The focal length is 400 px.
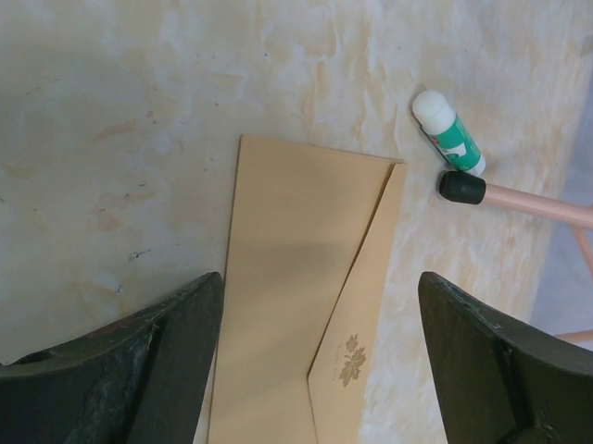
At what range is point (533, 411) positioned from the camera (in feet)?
0.210

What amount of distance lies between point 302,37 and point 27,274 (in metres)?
0.122

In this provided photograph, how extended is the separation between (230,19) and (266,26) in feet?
0.049

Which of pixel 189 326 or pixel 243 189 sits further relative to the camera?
pixel 243 189

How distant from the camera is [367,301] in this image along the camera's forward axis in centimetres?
22.7

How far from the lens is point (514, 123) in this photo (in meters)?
0.322

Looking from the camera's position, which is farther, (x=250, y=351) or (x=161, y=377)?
(x=250, y=351)

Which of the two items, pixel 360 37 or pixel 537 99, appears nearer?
pixel 360 37

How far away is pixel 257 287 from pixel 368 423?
157 millimetres

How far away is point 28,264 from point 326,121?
119 millimetres

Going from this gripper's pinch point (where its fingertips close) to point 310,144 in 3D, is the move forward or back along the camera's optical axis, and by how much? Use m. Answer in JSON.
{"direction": "forward", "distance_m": 0.023}

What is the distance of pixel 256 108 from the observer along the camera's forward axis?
0.491ft

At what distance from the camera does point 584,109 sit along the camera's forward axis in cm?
46.6

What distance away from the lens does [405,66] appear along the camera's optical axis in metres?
0.205

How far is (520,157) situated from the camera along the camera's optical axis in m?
0.349

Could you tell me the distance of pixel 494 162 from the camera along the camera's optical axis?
31.1 centimetres

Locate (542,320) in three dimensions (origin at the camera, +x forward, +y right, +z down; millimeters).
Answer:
(513, 333, 134)

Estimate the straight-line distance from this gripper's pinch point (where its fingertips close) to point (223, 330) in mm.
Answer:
45

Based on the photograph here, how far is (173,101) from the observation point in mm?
129

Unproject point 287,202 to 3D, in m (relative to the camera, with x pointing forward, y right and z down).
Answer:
(0.170, -0.003, -0.008)

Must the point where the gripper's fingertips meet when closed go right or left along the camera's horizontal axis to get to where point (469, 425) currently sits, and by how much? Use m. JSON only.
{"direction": "right", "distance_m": 0.033}

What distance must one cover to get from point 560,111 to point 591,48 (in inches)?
4.27

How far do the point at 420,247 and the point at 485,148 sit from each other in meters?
0.102

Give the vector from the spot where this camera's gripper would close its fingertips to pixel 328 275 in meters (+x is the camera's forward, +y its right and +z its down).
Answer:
(0.048, 0.007, 0.005)

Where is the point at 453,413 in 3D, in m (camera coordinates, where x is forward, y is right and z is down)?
(0.105, 0.043, 0.052)

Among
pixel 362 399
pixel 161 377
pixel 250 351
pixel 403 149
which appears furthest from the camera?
pixel 362 399

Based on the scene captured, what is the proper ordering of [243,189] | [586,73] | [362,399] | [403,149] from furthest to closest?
[586,73] → [362,399] → [403,149] → [243,189]
